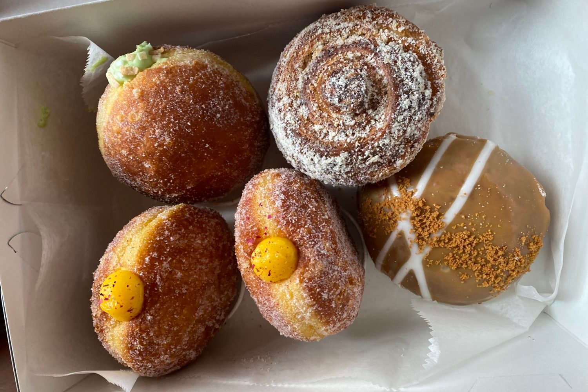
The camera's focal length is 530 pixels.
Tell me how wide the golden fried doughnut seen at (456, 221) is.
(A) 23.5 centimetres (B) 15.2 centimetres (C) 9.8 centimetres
(C)
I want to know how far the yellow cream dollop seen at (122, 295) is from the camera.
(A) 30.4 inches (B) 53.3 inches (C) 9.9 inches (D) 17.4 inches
(C)
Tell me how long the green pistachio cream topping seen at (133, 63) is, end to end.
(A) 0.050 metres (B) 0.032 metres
(B)
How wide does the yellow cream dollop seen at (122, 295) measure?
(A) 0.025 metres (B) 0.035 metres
(A)
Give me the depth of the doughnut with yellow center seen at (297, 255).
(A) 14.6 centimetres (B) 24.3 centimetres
(B)
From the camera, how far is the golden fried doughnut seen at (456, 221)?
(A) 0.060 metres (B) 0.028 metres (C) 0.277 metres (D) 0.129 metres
(C)
